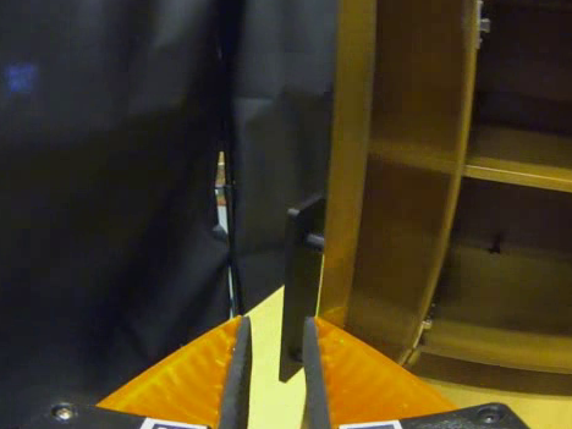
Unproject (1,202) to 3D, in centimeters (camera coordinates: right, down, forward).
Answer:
(-34.0, 0.1, 38.1)

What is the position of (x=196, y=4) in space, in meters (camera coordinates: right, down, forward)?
(-0.132, -0.337, 0.473)

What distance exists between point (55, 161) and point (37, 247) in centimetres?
14.5

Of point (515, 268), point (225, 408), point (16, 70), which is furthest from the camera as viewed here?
point (515, 268)

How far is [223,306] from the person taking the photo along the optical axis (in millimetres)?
886

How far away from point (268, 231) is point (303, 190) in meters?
0.121

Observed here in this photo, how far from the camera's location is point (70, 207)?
0.478 metres

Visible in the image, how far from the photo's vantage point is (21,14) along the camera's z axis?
303 millimetres

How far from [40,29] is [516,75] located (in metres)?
0.664

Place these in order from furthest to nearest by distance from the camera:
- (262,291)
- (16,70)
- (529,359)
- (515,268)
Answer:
(262,291) → (515,268) → (529,359) → (16,70)

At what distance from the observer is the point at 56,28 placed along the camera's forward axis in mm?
344

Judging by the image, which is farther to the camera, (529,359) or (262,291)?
(262,291)

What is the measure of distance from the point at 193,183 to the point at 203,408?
24.43 inches

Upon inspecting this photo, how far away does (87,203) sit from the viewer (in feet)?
1.638

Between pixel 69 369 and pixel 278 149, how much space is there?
63.9cm

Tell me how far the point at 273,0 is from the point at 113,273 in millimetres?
597

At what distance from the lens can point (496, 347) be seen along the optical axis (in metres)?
0.435

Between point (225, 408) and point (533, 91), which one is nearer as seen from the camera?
point (225, 408)

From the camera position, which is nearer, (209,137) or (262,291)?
(209,137)

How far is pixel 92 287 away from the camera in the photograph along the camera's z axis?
0.597 m

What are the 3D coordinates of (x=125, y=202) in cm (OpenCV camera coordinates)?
(-24.4, -1.4, 56.2)

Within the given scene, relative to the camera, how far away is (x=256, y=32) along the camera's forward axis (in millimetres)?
586

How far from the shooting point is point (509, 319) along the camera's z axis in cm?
47.8
